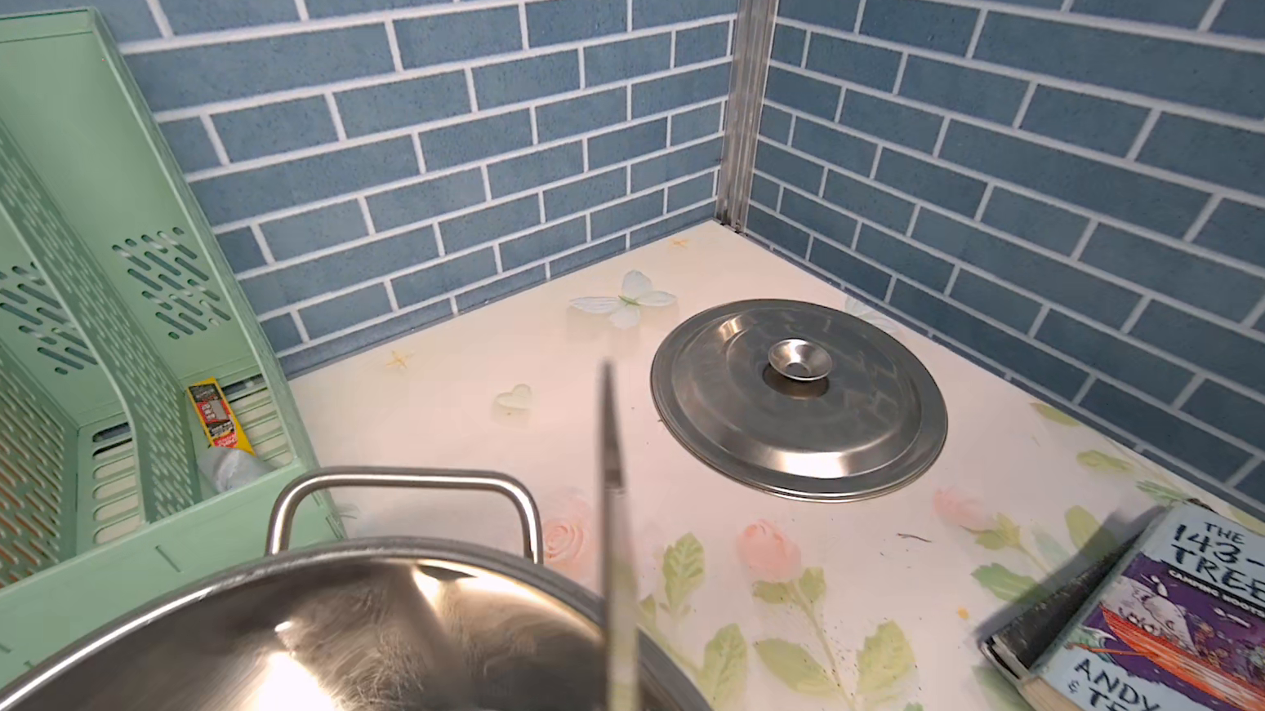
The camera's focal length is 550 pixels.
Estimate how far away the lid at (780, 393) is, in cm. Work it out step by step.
True size ≈ 25.6 cm
Edges: (656, 355), (942, 443)
Size in the image = √((942 − 656)² + (443 − 355)²) = 299 px
Distance from the camera = focal length × true size / size in the image = 550 × 25.6 / 299 = 47.1 cm
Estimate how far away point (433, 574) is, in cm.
19.8
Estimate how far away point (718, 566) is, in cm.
38.0
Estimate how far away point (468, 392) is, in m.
0.506
